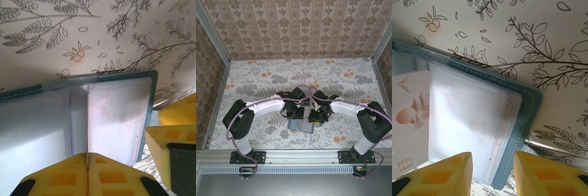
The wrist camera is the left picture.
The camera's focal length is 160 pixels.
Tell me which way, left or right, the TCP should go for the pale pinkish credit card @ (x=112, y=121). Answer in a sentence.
Aligning the TCP with the pale pinkish credit card @ (x=112, y=121) requires a shift to the right.
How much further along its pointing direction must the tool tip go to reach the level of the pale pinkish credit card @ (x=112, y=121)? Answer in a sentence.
Looking down the gripper's axis, the fingertips are behind the pale pinkish credit card @ (x=112, y=121) by 48 millimetres.
